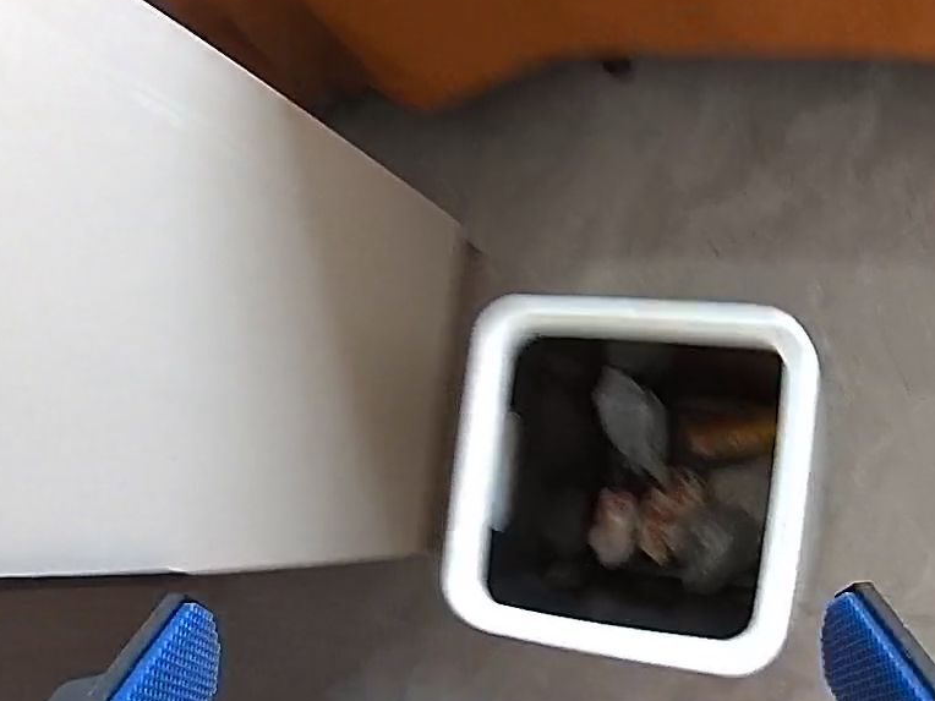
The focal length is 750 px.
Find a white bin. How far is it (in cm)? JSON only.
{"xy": [524, 427], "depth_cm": 51.5}
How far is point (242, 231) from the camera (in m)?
0.455
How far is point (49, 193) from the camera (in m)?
0.315
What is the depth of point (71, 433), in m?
0.344
